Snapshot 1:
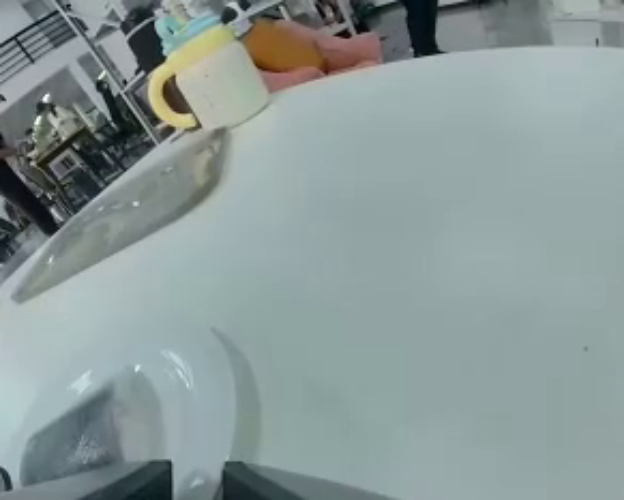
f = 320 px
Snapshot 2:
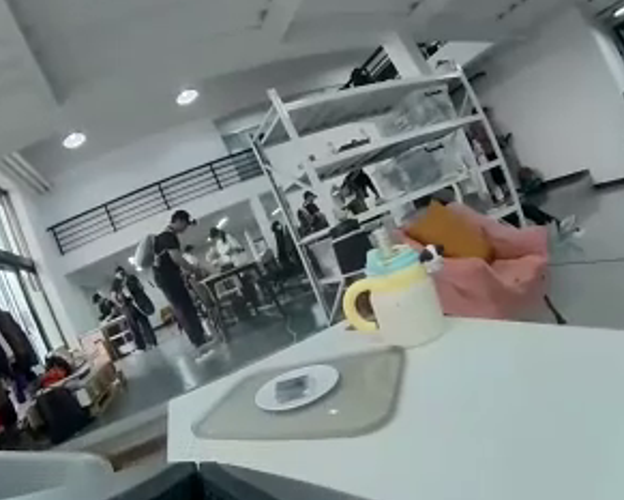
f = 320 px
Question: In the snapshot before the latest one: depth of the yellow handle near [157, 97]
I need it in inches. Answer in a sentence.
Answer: The camera is 18.9 inches from the yellow handle near [157, 97].

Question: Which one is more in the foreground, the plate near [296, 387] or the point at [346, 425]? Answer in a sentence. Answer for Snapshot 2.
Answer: The point at [346, 425] sits closer.

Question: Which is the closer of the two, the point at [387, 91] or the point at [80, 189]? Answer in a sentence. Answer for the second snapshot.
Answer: The point at [387, 91] is nearer.

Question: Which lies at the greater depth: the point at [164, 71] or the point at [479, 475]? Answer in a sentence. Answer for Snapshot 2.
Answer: That would be the point at [164, 71].

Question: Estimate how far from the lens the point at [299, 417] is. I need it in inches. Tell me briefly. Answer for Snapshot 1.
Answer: Maybe 4.3 inches.

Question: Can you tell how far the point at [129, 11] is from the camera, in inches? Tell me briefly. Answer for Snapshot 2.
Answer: Depth: 68.6 inches.

